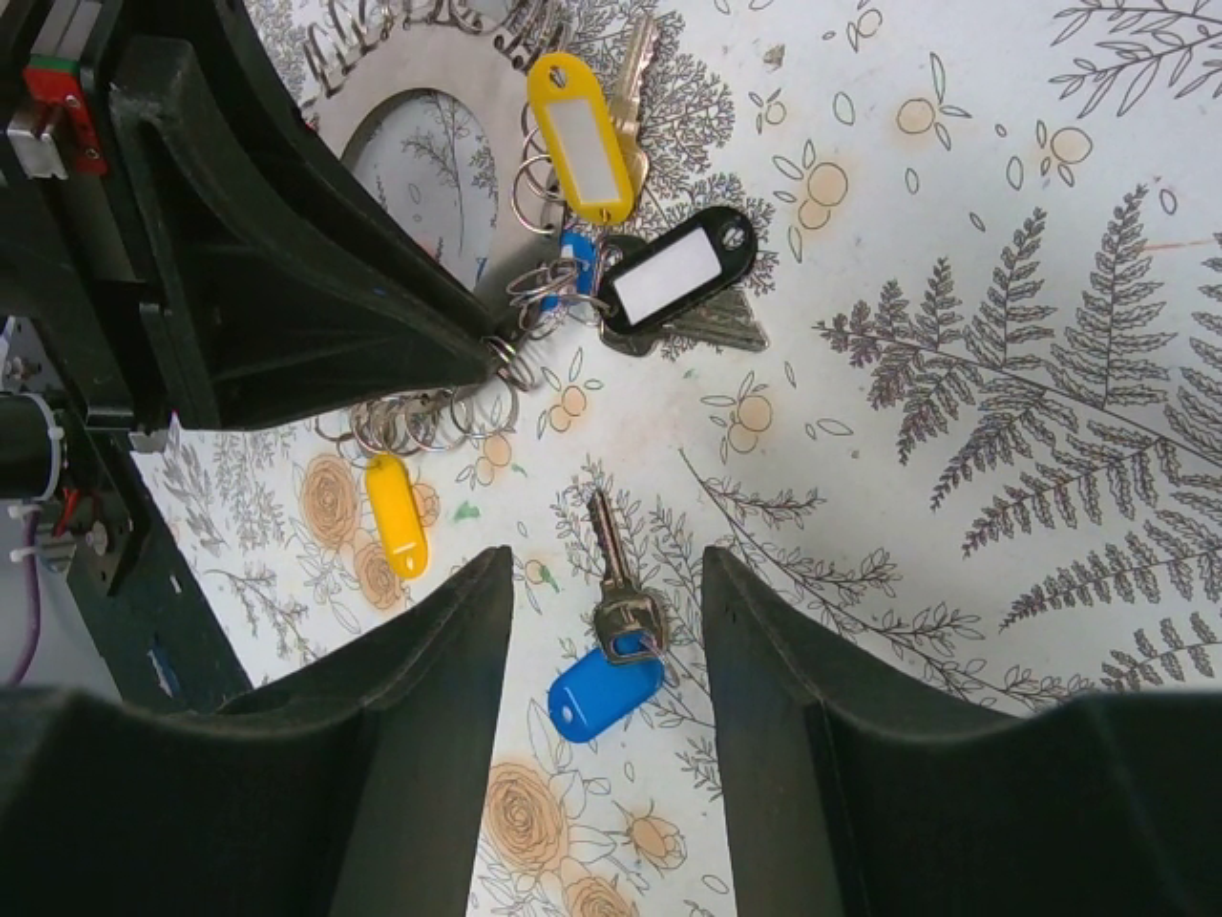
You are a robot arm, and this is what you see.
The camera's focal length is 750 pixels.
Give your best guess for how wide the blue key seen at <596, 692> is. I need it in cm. 2.1cm
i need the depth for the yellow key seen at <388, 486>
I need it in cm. 28.3cm
